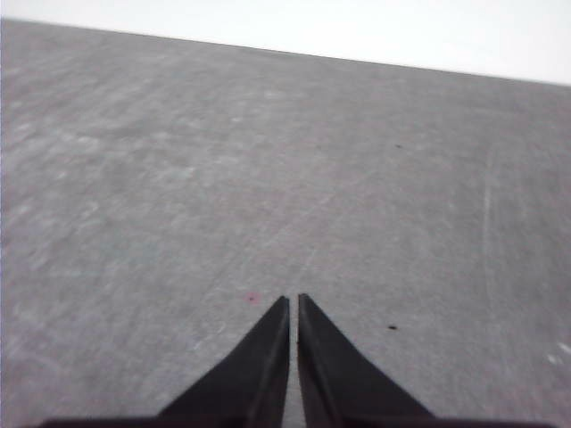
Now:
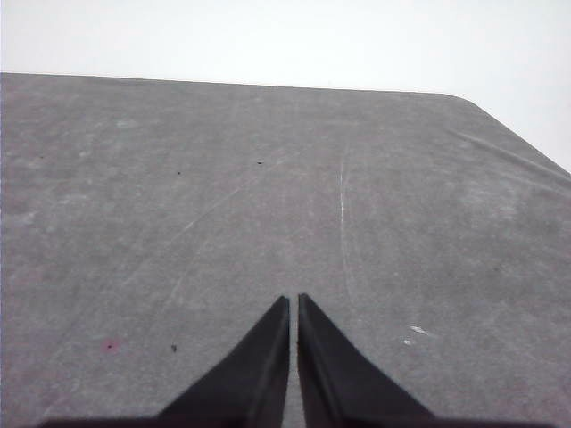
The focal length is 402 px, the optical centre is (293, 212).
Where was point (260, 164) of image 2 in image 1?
[399, 148]
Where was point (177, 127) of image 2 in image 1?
[318, 103]
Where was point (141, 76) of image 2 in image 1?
[288, 49]
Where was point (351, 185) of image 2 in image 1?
[498, 182]
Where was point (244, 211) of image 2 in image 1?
[380, 194]
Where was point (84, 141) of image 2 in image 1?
[236, 108]
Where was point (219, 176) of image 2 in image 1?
[356, 155]
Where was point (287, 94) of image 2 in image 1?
[433, 77]
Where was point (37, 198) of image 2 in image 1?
[196, 155]
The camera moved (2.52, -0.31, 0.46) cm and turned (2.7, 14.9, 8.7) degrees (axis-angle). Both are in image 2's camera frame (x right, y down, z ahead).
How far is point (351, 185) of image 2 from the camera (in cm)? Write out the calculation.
In image 1: (498, 182)
Lens distortion: small
Corrected for the turn = (498, 182) rotated by (-2.7, -14.9, -8.7) degrees = (374, 182)
Parallax in x = 374 - 351 = 23 px
Pixels from centre = 374 - 293 = 81 px
Depth = (focal length · move right - pixels from centre · move ahead) / parallax = (402 · 2.52 - 81 · 0.46) / 23 = (1013.04 - 37.26) / 23 = 975.78 / 23 = 42.4 cm
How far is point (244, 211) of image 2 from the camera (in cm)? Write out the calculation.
In image 1: (380, 194)
Lens distortion: small
Corrected for the turn = (380, 194) rotated by (-2.7, -14.9, -8.7) degrees = (272, 208)
Parallax in x = 272 - 244 = 28 px
Pixels from centre = 272 - 293 = -21 px
Depth = (focal length · move right - pixels from centre · move ahead) / parallax = (402 · 2.52 - (-21) · 0.46) / 28 = (1013.04 - (-9.66)) / 28 = 1022.7 / 28 = 36.5 cm
